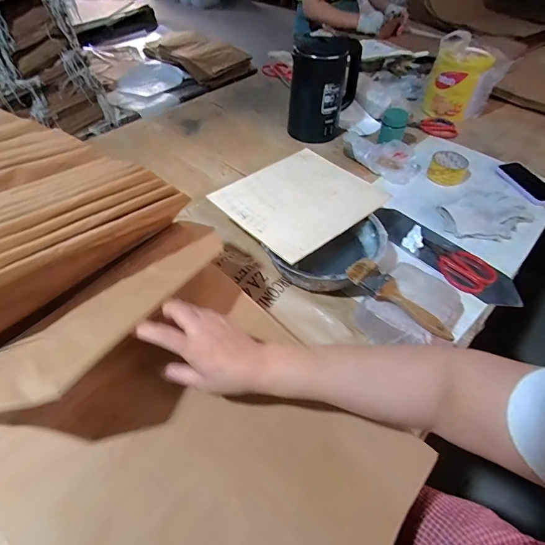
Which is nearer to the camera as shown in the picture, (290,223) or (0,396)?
(0,396)

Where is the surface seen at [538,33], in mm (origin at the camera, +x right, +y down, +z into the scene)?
(1083, -974, 1458)

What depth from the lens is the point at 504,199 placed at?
78.9cm

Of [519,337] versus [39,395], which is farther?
[519,337]

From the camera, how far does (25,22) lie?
5.717 feet

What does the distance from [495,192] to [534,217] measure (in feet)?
0.33

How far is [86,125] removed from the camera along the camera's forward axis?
2145 mm

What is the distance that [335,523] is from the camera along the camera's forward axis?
393 mm

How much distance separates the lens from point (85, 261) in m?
0.44

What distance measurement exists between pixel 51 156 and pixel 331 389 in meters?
0.53

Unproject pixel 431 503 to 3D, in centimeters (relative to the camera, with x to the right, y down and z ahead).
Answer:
(23.7, 34.4, 53.4)

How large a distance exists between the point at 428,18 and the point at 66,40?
6.514 feet

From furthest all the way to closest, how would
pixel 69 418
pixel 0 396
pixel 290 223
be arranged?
pixel 290 223
pixel 69 418
pixel 0 396

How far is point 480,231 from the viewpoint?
2.435 feet

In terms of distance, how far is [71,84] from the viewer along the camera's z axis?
2.01m

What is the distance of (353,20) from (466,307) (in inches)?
70.18

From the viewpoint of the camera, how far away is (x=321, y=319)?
0.60 meters

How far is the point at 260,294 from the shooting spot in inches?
25.11

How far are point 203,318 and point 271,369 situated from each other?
0.09 m

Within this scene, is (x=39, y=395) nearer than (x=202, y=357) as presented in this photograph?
Yes

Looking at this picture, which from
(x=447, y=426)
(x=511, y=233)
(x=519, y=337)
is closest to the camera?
(x=447, y=426)

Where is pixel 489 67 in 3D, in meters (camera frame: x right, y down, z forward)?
(0.661, -0.625, 1.091)

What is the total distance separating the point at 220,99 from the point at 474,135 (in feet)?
2.65
